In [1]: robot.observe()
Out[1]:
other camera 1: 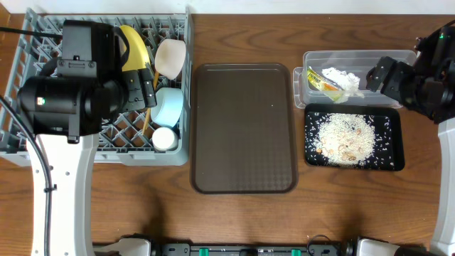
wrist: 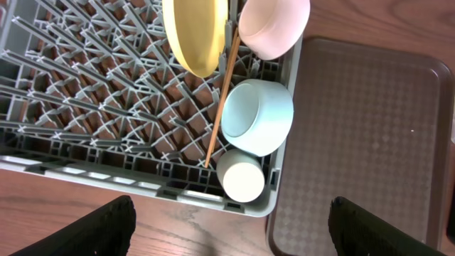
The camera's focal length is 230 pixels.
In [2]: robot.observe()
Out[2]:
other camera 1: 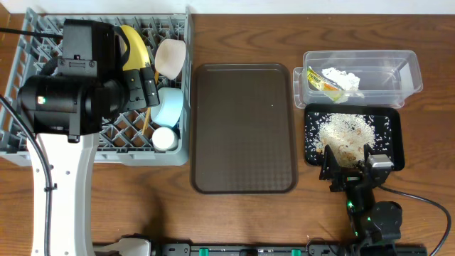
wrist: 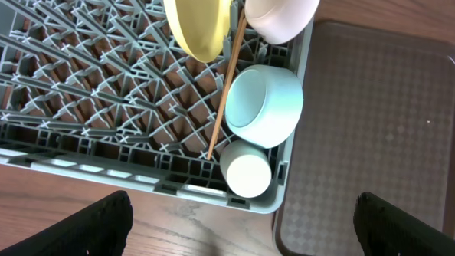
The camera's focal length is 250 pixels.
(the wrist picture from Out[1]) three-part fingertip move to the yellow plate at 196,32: left: 52 millimeters, up: 49 millimeters, forward: 312 millimeters
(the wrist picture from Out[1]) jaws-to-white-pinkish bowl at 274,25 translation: right: 63 millimeters, up: 59 millimeters, forward: 285 millimeters
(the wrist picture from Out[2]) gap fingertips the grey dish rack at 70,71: 445 millimeters
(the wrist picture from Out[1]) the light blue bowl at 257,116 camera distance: 303 millimeters
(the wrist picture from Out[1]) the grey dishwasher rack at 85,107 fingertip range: 410 millimeters
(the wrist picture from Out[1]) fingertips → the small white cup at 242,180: 226 millimeters
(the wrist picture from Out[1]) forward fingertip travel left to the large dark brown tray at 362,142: 299 millimeters
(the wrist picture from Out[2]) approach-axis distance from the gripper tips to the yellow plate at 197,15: 308 millimeters
